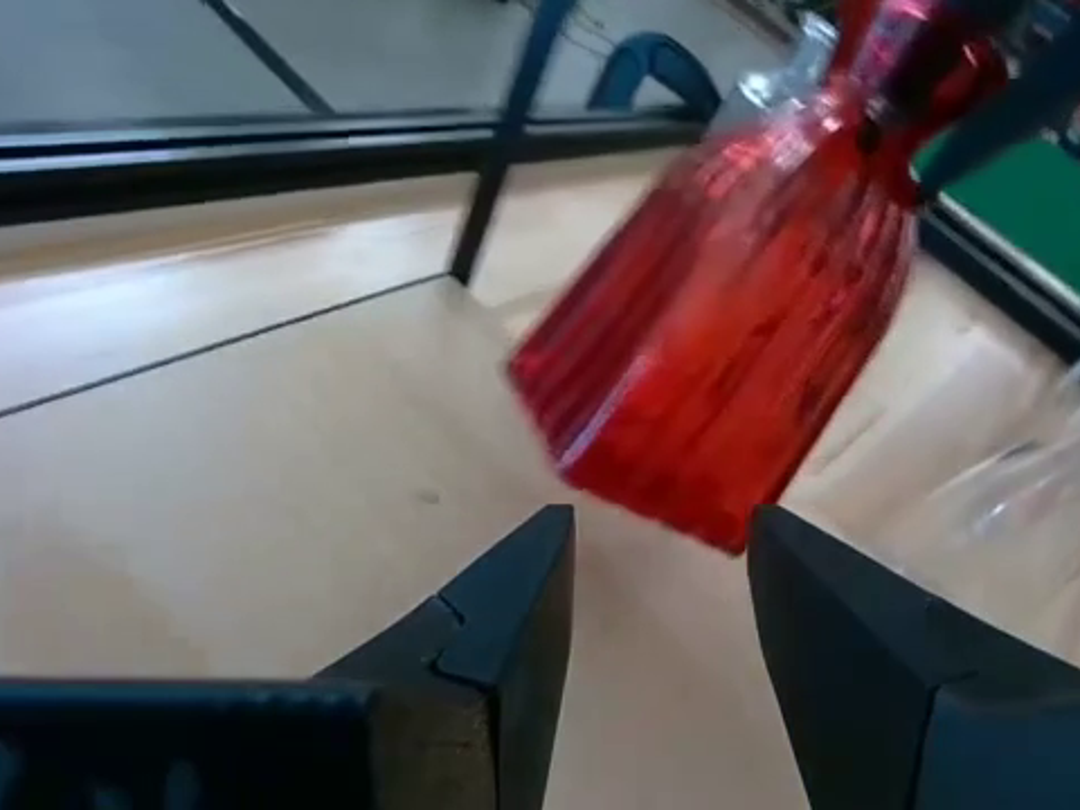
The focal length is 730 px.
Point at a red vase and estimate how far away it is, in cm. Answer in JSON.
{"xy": [687, 363], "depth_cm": 14.3}
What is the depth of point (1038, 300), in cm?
57.4
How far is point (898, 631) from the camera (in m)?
0.068
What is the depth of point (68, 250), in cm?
23.7
